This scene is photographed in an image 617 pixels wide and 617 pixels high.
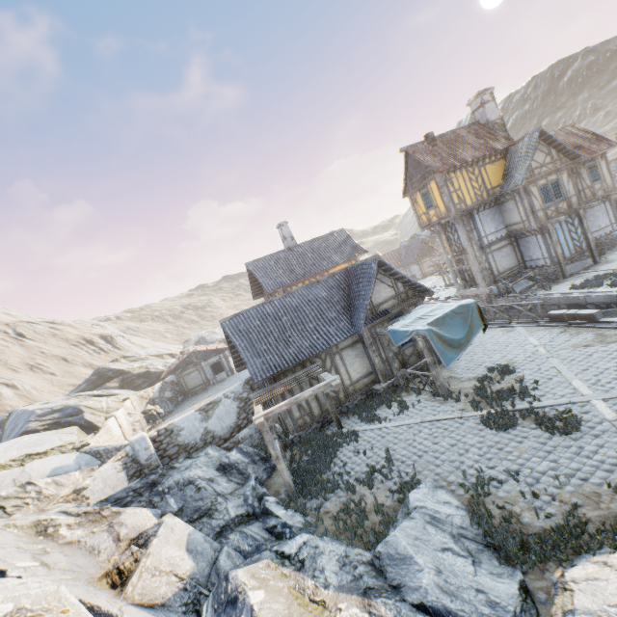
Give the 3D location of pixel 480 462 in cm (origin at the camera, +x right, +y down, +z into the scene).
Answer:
(482, 430, 863)

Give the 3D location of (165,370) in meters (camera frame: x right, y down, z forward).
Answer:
(-18.49, 8.03, 39.84)

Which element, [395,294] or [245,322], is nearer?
[245,322]

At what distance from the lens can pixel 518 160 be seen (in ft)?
69.4

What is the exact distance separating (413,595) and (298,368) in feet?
31.1

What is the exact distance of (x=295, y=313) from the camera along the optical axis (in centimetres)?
1576

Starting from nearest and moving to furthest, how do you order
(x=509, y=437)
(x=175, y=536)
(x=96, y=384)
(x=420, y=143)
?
(x=175, y=536) → (x=509, y=437) → (x=420, y=143) → (x=96, y=384)

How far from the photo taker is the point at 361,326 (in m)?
14.5

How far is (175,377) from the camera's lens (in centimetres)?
3369

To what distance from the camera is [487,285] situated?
76.6ft

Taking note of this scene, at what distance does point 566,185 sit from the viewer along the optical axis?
2105 centimetres

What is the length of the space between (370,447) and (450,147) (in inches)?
864

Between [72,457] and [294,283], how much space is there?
17191mm

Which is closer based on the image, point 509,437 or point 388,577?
point 388,577

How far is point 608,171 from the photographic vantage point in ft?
74.7

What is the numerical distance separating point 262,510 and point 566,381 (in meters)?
11.1

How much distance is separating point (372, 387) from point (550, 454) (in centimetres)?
817

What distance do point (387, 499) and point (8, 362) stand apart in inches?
2817

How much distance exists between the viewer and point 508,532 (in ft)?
21.0

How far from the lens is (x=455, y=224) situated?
890 inches

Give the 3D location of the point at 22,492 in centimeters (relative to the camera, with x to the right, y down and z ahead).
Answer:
(-935, 600, 1009)

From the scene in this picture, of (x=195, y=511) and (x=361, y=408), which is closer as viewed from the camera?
(x=195, y=511)

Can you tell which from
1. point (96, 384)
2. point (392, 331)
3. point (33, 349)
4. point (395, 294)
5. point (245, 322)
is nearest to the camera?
point (392, 331)
